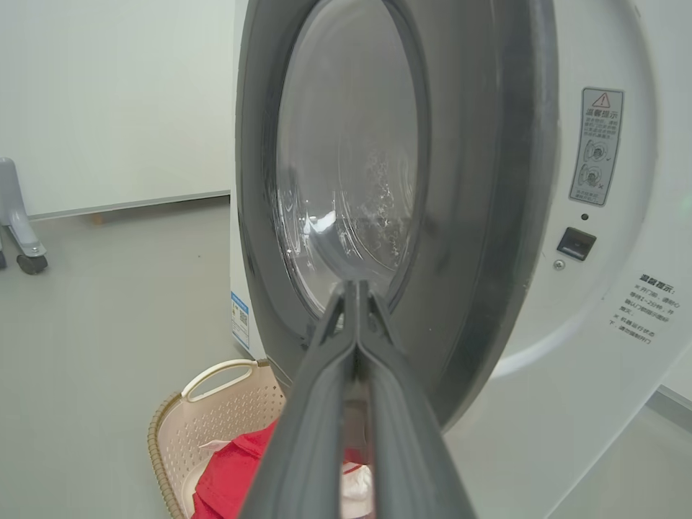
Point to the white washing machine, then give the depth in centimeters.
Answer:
(602,302), 25.8 centimeters

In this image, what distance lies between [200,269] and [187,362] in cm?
36.2

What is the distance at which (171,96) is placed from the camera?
41.00 inches

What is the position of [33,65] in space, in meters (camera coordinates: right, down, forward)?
(-0.753, -0.467, 0.799)

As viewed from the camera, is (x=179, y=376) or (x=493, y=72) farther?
(x=179, y=376)

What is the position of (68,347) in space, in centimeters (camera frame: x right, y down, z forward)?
(-55.4, 17.4, 68.0)

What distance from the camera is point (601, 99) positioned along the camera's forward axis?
0.777 ft

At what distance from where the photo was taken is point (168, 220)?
1.23 meters

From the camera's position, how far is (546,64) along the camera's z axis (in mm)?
112

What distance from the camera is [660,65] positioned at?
0.20 m

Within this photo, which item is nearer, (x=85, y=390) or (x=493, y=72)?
(x=493, y=72)

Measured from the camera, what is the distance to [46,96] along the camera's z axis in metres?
0.84

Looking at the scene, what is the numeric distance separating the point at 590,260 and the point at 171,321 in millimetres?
798

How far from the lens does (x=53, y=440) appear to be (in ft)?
1.70

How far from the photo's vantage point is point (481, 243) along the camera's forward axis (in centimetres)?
13.4

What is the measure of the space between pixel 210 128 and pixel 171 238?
39.0 centimetres

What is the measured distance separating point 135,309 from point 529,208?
895 mm

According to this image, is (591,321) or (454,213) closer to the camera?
(454,213)
